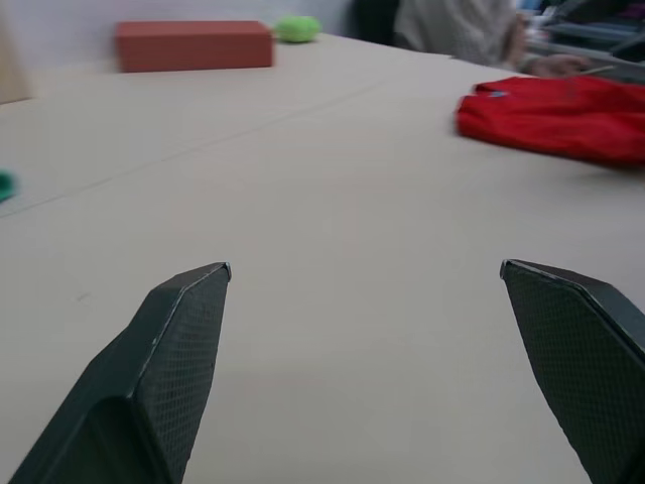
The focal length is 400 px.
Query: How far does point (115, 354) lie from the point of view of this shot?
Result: about 6.1 centimetres
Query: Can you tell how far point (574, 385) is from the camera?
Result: about 7.2 centimetres
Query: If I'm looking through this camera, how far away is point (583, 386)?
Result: about 7.0 centimetres
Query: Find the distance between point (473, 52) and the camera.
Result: about 101.5 centimetres
